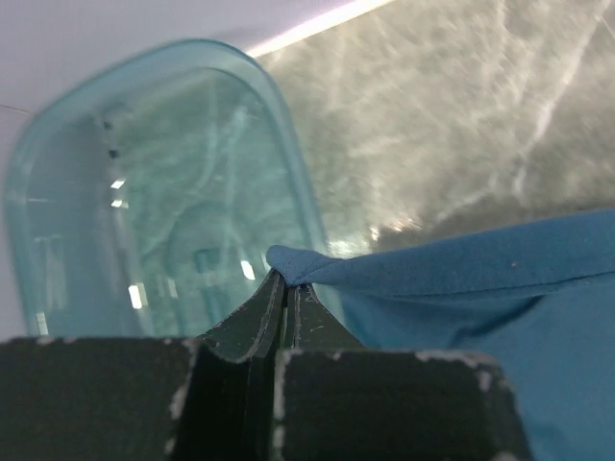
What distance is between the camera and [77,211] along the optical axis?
1.072ft

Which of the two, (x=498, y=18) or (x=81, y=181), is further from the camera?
(x=81, y=181)

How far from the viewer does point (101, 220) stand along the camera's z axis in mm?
342

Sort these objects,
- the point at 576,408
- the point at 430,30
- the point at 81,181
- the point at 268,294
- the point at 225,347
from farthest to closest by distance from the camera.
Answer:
the point at 81,181 > the point at 430,30 > the point at 576,408 > the point at 268,294 > the point at 225,347

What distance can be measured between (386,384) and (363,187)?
259mm

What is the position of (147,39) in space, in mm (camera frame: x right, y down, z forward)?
(-116, -142, 273)

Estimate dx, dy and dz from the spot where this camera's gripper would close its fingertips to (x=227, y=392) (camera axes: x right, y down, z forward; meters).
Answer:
(-0.004, 0.002, -0.102)

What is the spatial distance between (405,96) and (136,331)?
30.4 cm

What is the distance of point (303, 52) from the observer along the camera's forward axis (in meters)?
0.295

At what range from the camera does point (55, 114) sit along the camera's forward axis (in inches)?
11.87

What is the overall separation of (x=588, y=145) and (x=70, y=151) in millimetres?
396

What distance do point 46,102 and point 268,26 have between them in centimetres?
20.4

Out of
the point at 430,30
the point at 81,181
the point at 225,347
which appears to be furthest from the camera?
the point at 81,181

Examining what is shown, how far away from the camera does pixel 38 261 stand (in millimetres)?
297

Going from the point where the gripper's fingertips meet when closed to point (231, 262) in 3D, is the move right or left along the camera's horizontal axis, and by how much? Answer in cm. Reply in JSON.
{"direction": "left", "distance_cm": 5.8}

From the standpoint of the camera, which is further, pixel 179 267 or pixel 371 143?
pixel 179 267

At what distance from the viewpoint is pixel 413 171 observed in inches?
10.70

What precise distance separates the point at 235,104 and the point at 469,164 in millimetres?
190

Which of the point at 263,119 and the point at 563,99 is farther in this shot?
the point at 263,119

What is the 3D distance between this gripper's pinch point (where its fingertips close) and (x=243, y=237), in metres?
0.173

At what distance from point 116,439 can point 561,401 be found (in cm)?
29.1

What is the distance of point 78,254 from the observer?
321 millimetres

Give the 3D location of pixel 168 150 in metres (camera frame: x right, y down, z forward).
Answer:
(-0.123, -0.074, 0.336)

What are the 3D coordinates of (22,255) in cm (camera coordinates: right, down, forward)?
(-22.4, 1.8, 29.4)

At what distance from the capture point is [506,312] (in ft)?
0.790

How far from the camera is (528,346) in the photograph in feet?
0.791

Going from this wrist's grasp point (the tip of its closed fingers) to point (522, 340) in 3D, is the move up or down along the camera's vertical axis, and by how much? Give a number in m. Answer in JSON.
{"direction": "down", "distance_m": 0.052}
